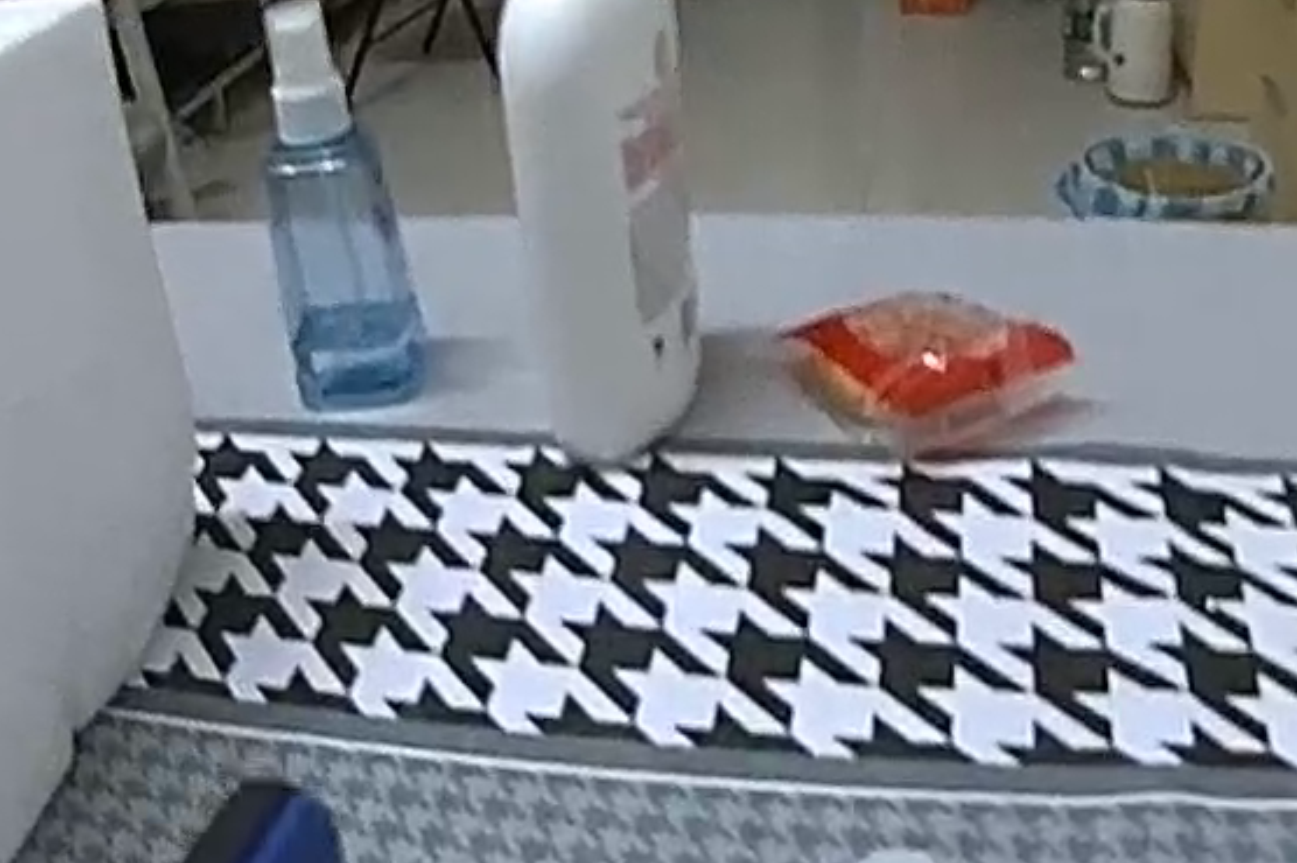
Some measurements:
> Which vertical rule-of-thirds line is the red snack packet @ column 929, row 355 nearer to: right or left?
right
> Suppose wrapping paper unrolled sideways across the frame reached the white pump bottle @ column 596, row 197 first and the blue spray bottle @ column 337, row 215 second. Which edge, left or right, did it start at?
right
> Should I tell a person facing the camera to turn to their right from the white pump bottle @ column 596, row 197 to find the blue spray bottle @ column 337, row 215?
yes
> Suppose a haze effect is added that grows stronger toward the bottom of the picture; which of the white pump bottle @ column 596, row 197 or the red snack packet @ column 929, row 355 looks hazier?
the red snack packet
